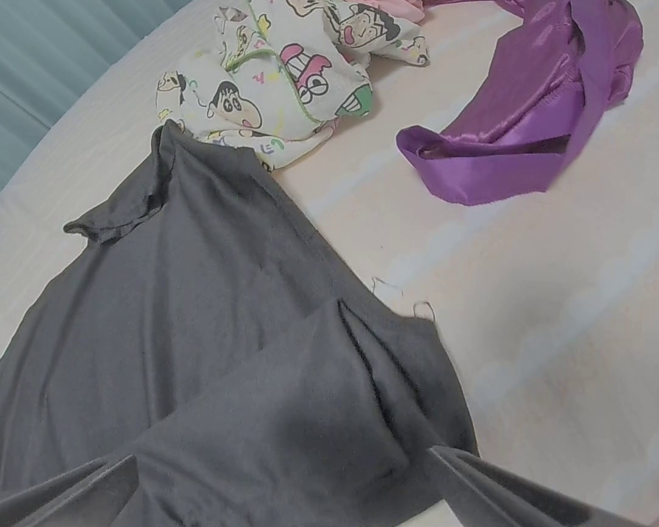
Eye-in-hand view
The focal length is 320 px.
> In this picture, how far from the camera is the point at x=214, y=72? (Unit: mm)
Roughly 230 mm.
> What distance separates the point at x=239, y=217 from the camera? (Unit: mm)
Estimated at 227 mm.
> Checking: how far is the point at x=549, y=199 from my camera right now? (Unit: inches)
About 6.7 in.
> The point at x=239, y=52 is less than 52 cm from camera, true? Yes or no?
yes
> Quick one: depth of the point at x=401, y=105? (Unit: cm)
24.2 cm.
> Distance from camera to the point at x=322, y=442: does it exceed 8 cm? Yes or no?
yes
